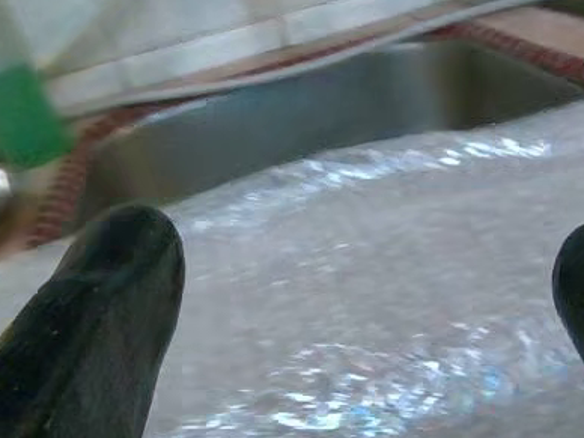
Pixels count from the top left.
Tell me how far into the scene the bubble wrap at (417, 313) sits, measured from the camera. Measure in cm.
I'd say 21.5 centimetres.
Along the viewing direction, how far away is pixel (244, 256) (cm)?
The depth is 27.5 centimetres.
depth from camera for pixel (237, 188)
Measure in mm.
Roughly 333 millimetres.
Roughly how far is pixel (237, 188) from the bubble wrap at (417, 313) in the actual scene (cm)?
Close to 14.9 centimetres.
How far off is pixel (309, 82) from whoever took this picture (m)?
Close to 0.650 metres.
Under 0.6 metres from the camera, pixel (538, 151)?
yes
